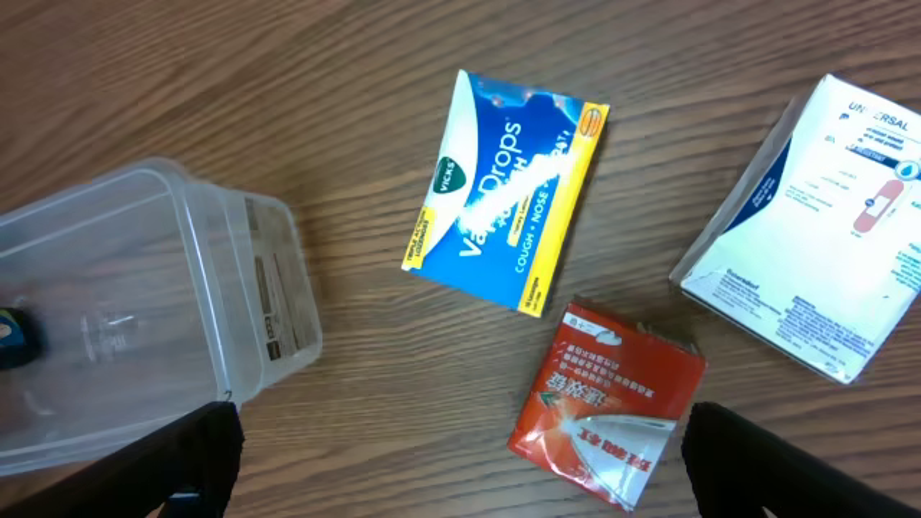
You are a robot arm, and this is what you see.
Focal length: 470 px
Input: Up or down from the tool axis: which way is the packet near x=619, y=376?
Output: Down.
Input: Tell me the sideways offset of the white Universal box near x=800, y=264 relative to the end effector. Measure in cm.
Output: 14.9 cm right.
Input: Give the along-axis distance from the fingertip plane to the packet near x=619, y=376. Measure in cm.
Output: 11.4 cm.
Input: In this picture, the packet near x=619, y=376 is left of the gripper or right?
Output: Right.
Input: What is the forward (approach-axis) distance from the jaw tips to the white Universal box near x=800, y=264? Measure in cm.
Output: 11.1 cm.
